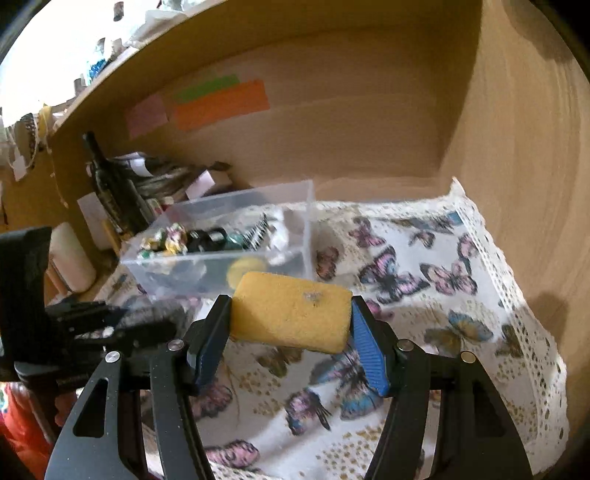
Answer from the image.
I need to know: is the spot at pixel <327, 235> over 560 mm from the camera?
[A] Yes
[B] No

[B] No

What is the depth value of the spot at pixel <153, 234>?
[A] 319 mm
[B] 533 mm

[A] 319 mm

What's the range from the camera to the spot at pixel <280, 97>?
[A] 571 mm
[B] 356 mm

[B] 356 mm

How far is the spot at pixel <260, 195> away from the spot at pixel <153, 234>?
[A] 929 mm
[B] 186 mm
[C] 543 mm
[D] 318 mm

[B] 186 mm

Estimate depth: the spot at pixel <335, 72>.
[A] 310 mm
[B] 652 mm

[A] 310 mm

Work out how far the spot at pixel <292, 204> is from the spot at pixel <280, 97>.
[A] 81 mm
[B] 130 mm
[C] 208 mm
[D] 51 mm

[C] 208 mm

